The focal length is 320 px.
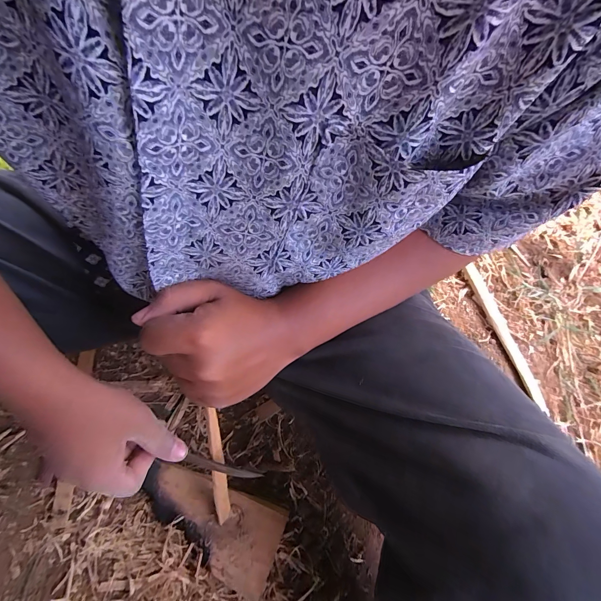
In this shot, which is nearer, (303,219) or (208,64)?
(208,64)

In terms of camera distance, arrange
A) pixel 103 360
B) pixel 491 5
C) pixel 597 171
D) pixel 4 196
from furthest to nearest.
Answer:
pixel 103 360 → pixel 4 196 → pixel 597 171 → pixel 491 5

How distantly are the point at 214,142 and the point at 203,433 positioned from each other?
0.387 m

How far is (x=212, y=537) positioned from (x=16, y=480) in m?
0.268

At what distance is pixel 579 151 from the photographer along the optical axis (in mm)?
204

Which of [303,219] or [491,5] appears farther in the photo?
[303,219]

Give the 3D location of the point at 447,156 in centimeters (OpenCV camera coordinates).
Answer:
(8.6, -8.4, 19.0)

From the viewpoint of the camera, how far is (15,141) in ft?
0.631

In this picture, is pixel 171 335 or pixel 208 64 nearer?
pixel 208 64

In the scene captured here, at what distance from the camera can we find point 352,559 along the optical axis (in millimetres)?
393

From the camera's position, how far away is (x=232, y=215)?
214 millimetres

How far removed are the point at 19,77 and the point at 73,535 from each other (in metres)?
0.469

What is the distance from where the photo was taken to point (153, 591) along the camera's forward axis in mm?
351

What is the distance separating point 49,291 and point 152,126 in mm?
257

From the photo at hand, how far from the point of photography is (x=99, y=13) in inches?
5.11

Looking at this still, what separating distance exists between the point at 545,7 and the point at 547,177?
0.110 meters

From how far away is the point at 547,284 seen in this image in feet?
2.092

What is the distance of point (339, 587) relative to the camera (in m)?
0.372

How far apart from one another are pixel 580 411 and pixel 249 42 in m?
0.731

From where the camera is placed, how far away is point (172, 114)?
0.528ft

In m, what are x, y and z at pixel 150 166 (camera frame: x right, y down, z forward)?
(-0.082, -0.073, 0.176)

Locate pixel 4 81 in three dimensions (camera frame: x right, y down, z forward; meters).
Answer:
(-0.153, -0.113, 0.168)

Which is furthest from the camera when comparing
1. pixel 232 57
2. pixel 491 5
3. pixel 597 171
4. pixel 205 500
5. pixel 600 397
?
pixel 600 397
